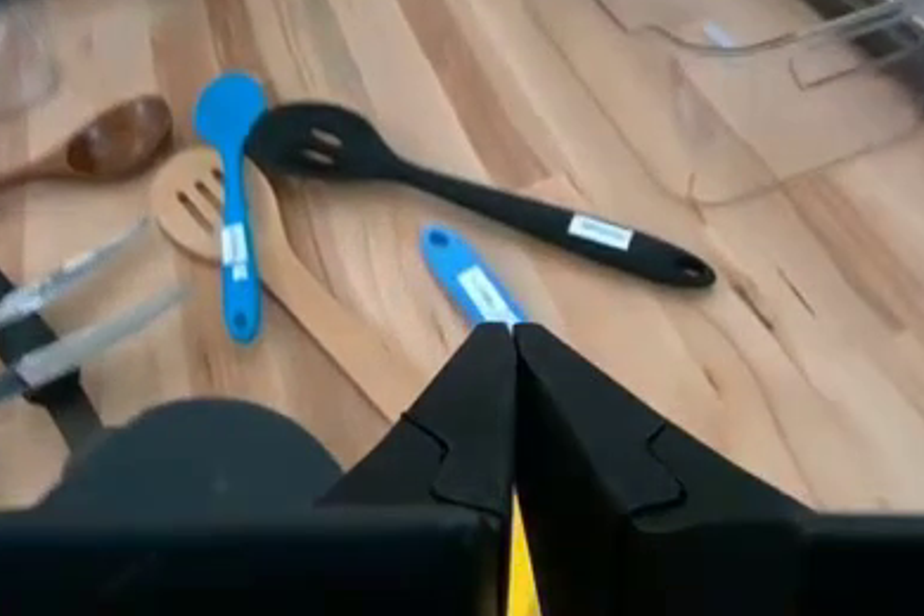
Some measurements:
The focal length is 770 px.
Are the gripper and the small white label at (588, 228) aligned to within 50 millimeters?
No.
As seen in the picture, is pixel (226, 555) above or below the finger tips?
Below.
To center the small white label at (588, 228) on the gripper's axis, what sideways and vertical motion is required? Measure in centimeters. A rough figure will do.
6 centimeters right, then 8 centimeters down.
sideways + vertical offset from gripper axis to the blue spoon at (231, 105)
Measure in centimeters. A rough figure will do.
14 centimeters left, then 4 centimeters down.
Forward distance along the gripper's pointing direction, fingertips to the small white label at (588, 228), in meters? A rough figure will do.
0.25 meters.
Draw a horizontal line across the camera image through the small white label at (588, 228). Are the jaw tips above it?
No.
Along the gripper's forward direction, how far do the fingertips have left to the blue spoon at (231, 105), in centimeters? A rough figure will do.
38 centimeters.
